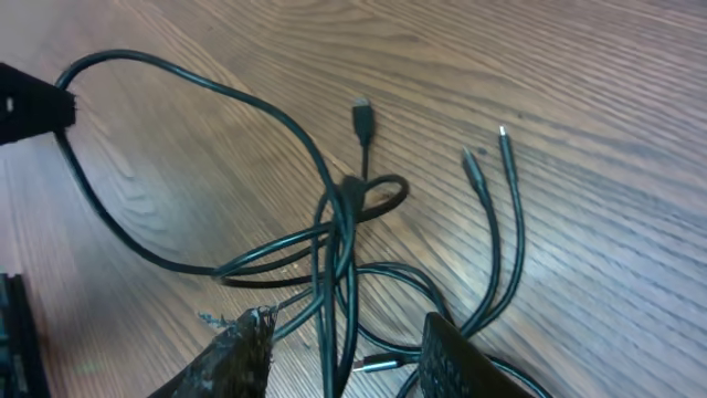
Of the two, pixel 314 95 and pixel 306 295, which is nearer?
pixel 306 295

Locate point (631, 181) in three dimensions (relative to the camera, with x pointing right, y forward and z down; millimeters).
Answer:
(158, 200, -8)

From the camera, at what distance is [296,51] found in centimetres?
35.1

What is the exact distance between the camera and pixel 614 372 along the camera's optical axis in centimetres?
17.9

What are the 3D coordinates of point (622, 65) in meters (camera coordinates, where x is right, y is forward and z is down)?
(0.168, 0.220, -0.081)

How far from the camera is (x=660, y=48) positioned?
213 millimetres

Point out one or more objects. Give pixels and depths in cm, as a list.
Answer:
- dark block (28, 105): 15.1 cm

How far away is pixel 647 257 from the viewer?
187mm

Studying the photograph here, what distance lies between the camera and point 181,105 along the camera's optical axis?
16.04 inches

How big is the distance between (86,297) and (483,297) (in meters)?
0.401

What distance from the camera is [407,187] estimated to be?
0.258 meters

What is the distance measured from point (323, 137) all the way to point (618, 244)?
216 millimetres

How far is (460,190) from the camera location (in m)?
0.241

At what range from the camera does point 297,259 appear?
28.0 cm

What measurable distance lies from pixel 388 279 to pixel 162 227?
9.65 inches

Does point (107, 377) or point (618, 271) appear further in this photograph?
point (107, 377)

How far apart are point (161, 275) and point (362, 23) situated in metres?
0.301

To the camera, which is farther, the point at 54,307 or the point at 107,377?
the point at 54,307
